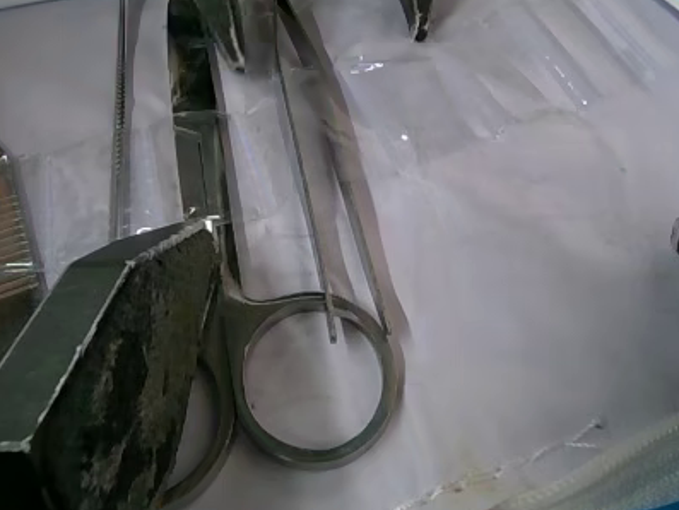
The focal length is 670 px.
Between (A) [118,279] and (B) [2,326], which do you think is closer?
(A) [118,279]

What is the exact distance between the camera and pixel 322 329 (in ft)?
0.338

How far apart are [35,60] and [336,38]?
0.215ft

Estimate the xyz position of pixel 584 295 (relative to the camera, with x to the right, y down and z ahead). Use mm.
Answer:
(36, 6, 99)

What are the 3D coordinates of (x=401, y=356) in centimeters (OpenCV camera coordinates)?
(0.9, 1.5, 9.8)

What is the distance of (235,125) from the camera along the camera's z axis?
0.128 meters

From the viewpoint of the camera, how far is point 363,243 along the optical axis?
11.0cm

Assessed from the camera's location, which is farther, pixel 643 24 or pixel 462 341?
pixel 643 24

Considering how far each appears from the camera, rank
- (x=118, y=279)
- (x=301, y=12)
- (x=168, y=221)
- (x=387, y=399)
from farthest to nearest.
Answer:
(x=301, y=12), (x=168, y=221), (x=387, y=399), (x=118, y=279)

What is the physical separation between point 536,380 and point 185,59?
9.7 centimetres

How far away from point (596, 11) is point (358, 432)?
0.099 metres

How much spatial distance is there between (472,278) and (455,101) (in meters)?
0.039

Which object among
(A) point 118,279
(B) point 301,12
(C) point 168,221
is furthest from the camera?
(B) point 301,12

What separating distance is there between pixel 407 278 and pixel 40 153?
0.074m

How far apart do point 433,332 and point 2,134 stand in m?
0.092

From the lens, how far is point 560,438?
0.089m

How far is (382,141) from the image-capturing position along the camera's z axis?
121mm

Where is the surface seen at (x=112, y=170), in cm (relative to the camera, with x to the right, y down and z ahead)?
(-4.2, -1.6, 12.5)

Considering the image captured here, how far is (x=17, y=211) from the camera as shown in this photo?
12.0cm

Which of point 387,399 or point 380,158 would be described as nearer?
point 387,399

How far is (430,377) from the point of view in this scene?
0.316 ft

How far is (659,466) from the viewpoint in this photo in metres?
0.085

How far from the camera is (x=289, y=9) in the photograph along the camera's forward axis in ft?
0.481
